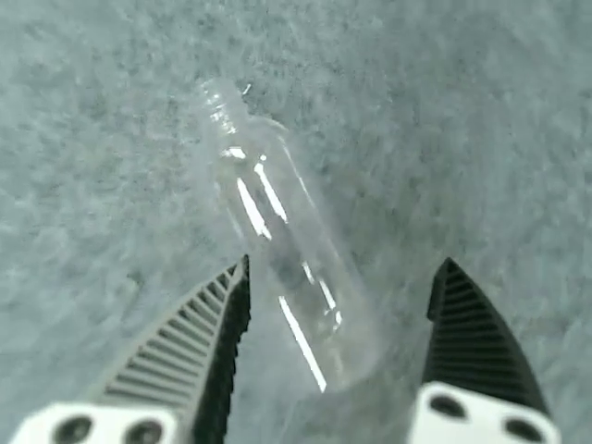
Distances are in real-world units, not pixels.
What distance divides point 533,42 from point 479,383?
16.3 centimetres

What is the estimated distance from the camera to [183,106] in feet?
0.538

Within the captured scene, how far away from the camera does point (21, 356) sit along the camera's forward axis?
0.156 meters

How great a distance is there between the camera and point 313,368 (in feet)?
0.552

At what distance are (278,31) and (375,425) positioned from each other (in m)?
0.164

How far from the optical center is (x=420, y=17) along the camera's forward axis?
17.6 cm

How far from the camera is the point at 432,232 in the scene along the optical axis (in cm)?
17.5

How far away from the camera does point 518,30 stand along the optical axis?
0.595 ft

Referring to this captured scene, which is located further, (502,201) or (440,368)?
(502,201)

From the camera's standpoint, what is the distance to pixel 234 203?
0.542 feet

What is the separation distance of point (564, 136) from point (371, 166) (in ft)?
0.290

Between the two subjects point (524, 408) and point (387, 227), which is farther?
point (387, 227)

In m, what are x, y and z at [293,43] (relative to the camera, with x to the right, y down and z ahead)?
(-0.001, -0.073, 0.169)

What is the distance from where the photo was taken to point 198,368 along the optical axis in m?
0.088

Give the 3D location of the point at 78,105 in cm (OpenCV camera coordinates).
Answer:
(-8.3, -4.5, 16.0)

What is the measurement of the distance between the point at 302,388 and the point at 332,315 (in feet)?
0.101

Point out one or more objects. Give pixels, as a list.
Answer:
- clear bottle [277,232]
